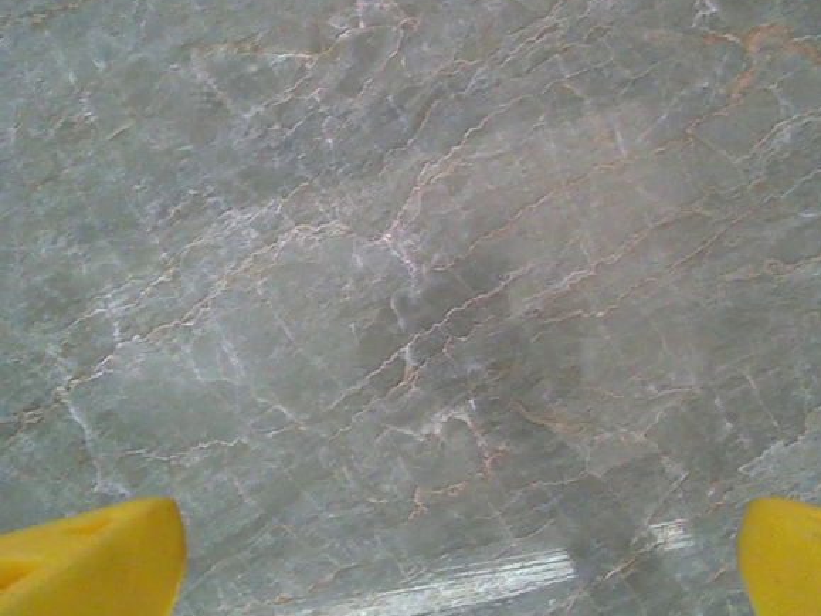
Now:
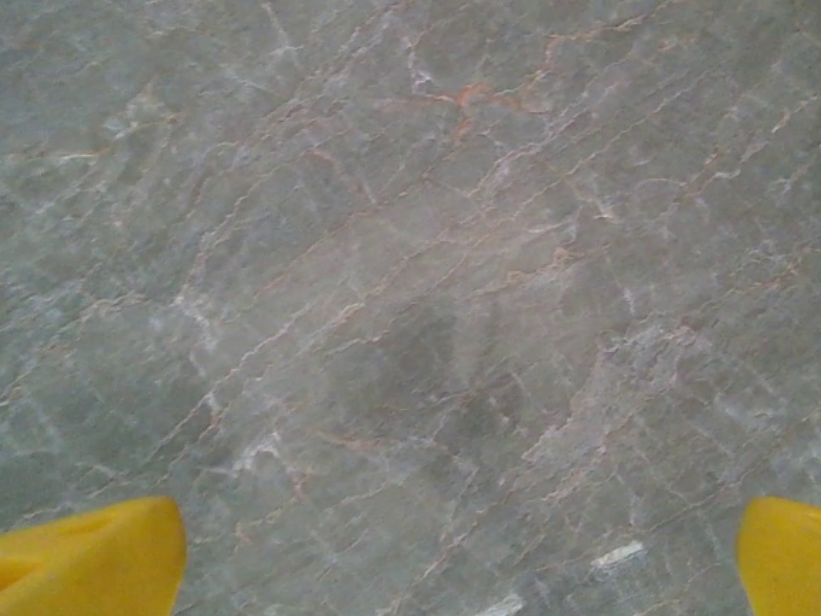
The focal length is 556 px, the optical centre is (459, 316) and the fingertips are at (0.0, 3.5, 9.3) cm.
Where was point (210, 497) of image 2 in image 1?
[392, 457]
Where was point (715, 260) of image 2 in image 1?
out of view
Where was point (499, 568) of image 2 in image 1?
[690, 583]
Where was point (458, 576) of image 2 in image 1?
[644, 584]
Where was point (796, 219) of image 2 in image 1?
out of view
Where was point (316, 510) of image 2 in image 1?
[503, 489]
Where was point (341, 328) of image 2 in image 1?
[563, 296]
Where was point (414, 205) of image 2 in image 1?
[671, 164]
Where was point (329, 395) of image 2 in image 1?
[538, 368]
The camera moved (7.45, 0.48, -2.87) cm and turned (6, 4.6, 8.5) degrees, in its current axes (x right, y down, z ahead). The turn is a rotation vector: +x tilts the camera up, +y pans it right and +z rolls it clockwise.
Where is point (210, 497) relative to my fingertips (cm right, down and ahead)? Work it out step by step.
Same point in image 1: (392, 457)
Lens distortion: small
With the camera's turn undone = (392, 457) rotated by (-6, -4.6, -8.5) degrees = (370, 535)
Parallax in x = 370 - 210 = 160 px
Pixels from centre = 370 - 459 = -89 px
Depth = (focal length * move right - pixels from centre * move ahead) / parallax = (556 * 7.45 - (-89) * (-2.87)) / 160 = (4142.2 - 255.43) / 160 = 3886.77 / 160 = 24.3 cm
Right of the camera = (x - centre x) * depth / focal length = (210 - 459) * 24.3 / 556 = -10.9 cm
Down from the camera = (y - centre y) * depth / focal length = (497 - 316) * 24.3 / 556 = 7.9 cm
Offset = (right, down, depth) - fingertips = (-10.9, 7.9, 24.3) - (0.0, 3.5, 9.3) = (-10.9, 4.4, 15.0) cm
Between the fingers? no
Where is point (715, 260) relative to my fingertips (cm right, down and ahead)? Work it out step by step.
Same point in image 1: out of view, so can't triangulate
Estimated depth ~ 25.5 cm
Right of the camera = (x - centre x) * depth / focal length = (715 - 459) * 25.5 / 556 = 11.7 cm
Down from the camera = (y - centre y) * depth / focal length = (260 - 316) * 25.5 / 556 = -2.6 cm
Offset = (right, down, depth) - fingertips = (11.7, -2.6, 25.5) - (0.0, 3.5, 9.3) = (11.7, -6.1, 16.2) cm
Between the fingers? no
